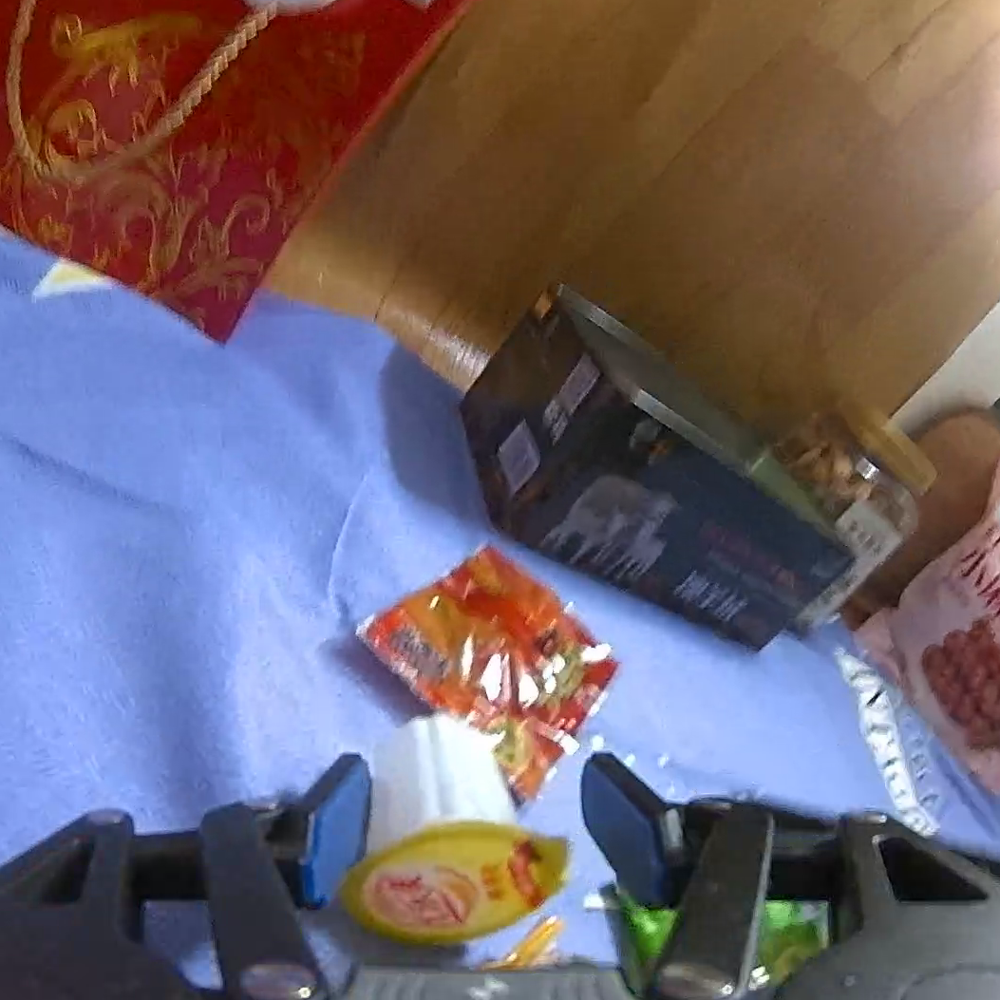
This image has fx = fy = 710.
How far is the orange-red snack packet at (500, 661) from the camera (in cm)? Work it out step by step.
Actual size ≈ 7.0 cm
Edge pixels: (426, 586), (576, 737)
Apparent size = √((576 − 426)² + (737 − 586)²) = 213 px
Depth = focal length × actual size / apparent size = 710 × 7.0 / 213 = 23.3 cm
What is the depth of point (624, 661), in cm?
29.2
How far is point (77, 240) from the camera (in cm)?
23.0
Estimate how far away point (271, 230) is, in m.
0.247
